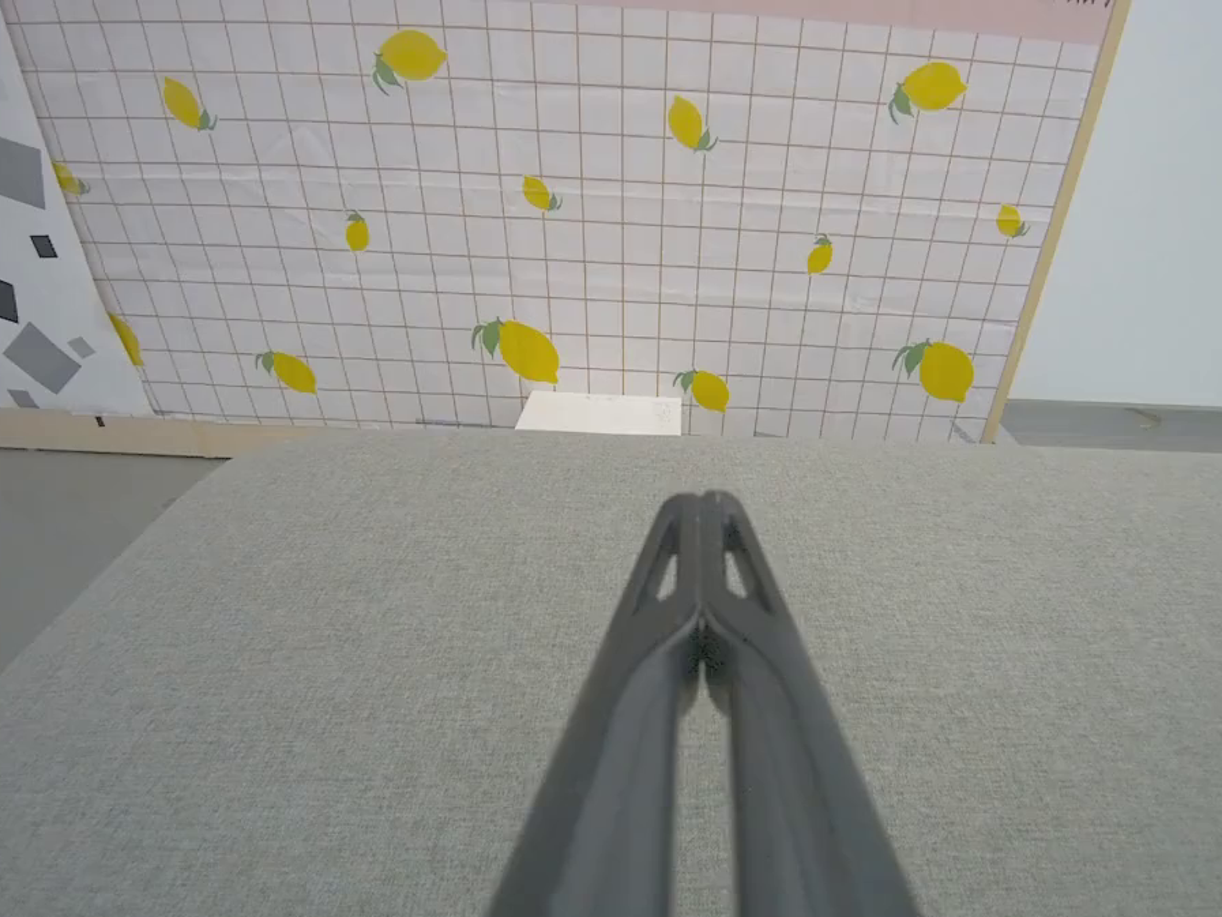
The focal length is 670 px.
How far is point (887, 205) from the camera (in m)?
0.84
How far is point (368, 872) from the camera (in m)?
0.21
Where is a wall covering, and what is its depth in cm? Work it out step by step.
Position in the image: (437, 206)
Edges: (75, 221), (1049, 221)
Size in the image = 1049 - 75 = 974 px
Physical size ≈ 126.7 cm
Depth = focal length * physical size / size in the image = 670 * 126.7 / 974 = 87.2 cm
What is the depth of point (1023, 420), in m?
1.21
